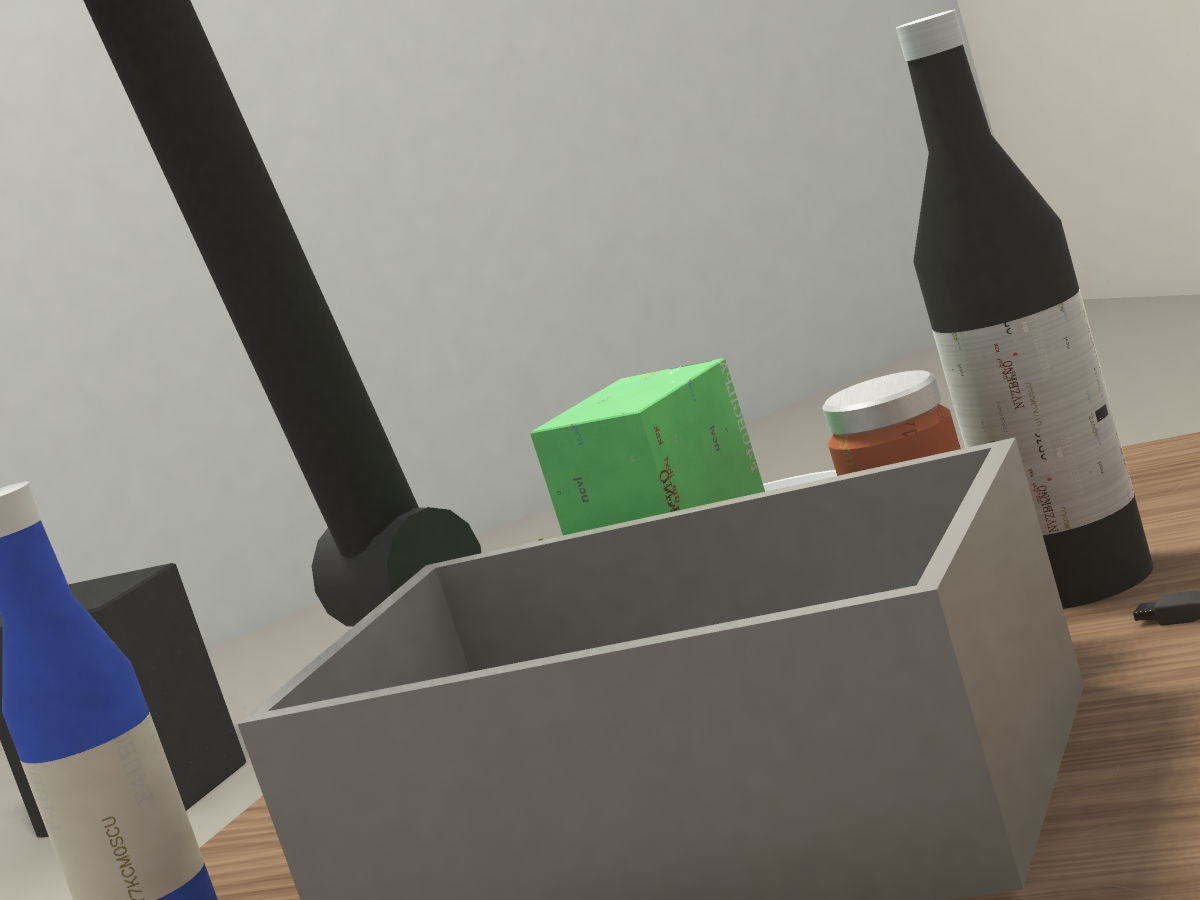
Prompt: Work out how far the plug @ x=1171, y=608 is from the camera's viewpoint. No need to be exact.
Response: Roughly 102 cm.

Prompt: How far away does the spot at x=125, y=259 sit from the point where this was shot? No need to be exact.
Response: Roughly 432 cm.

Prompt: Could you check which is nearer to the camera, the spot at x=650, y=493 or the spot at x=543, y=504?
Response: The spot at x=650, y=493.

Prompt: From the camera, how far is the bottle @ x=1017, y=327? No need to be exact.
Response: Roughly 106 cm.

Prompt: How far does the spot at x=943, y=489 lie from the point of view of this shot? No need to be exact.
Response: Roughly 97 cm.

